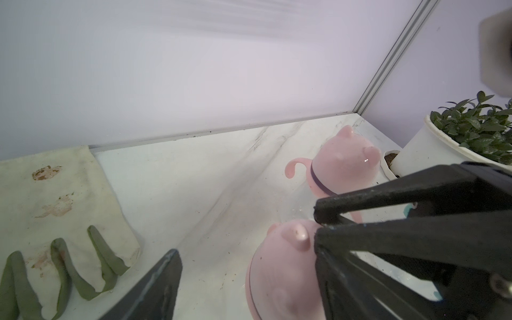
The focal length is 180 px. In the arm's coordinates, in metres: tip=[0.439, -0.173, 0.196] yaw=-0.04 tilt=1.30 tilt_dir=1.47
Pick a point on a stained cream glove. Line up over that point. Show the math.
Stained cream glove: pixel (66, 235)
Spot straight below the gripper: below the image
Gap right in the image ~ -0.215 m
Gap up in the image ~ 0.074 m
Image right, in the arm's axes = (cos(yaw), sin(yaw)) = (cos(-0.04), sin(-0.04)) = (0.999, -0.040)
Image up, in the arm's axes = (-sin(yaw), cos(yaw)) = (0.040, 0.999)
Move = gap right * image right + gap up * image up = -0.215 * (0.999, -0.040) + 0.074 * (0.040, 0.999) = (-0.212, 0.083) m
New position = tip + move = (0.439, -0.173) + (-0.212, 0.083) = (0.227, -0.090) m
Distance to move = sqrt((-0.212)**2 + 0.083**2) = 0.228 m
Lined up before the move (within 0.02 m)? 0.228 >= 0.02, so no
